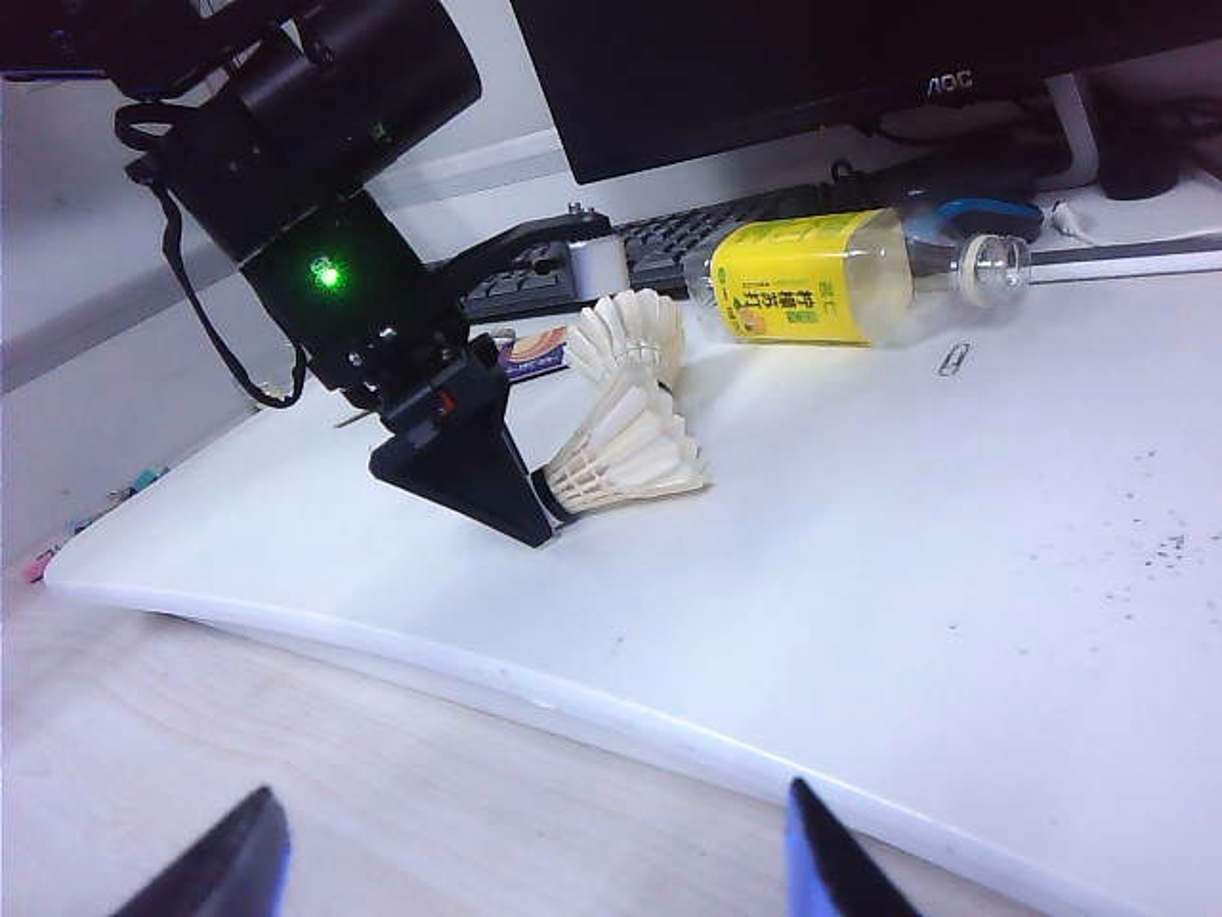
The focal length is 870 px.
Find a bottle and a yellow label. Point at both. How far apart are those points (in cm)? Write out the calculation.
Bottle: at (837, 277), depth: about 41.1 cm
Yellow label: at (778, 272), depth: about 43.4 cm
Gap in the image plane: about 2.5 cm
Depth gap = 43.4 - 41.1 = 2.3 cm
Total distance = sqrt(gap in the image plane^2 + depth gap^2) = sqrt(2.5^2 + 2.3^2) = 3.4 cm
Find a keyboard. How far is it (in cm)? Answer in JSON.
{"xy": [537, 285], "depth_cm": 64.4}
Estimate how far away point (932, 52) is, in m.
0.443
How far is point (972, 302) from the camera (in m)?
0.395
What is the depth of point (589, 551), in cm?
36.3
